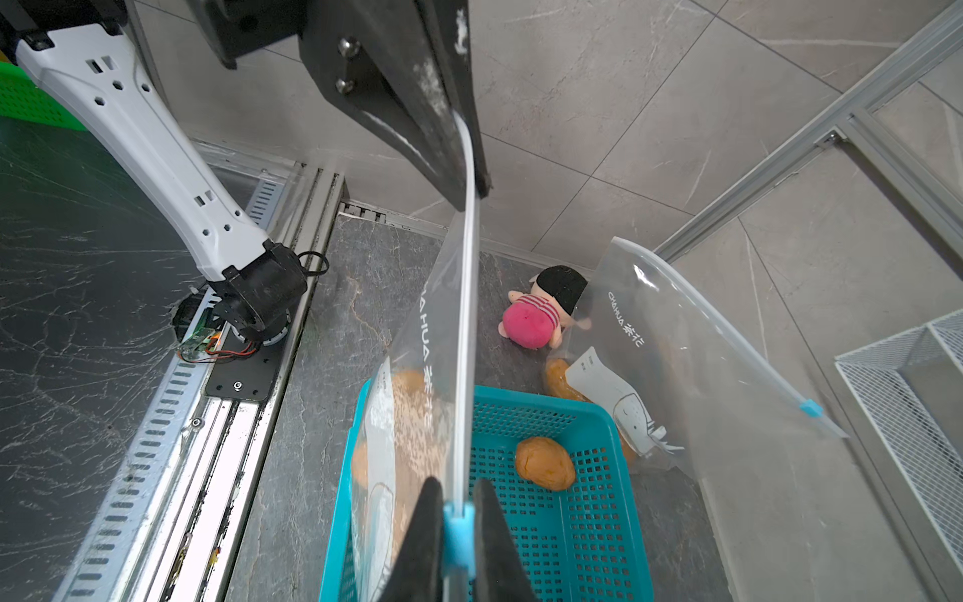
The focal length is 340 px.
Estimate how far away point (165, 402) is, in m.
0.391
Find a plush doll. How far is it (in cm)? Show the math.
Pixel: (536, 316)
Endpoints: (527, 348), (555, 266)
Size in the image = sqrt((555 - 527)**2 + (348 - 266)**2) = 87 px
Real size ~ 15.9 cm
Distance from the camera = focal length * real size / size in the image = 340 * 15.9 / 87 = 62.1 cm
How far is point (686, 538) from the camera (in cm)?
54.0
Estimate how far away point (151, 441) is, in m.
0.370
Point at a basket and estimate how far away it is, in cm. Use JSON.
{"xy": [577, 534], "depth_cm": 46.1}
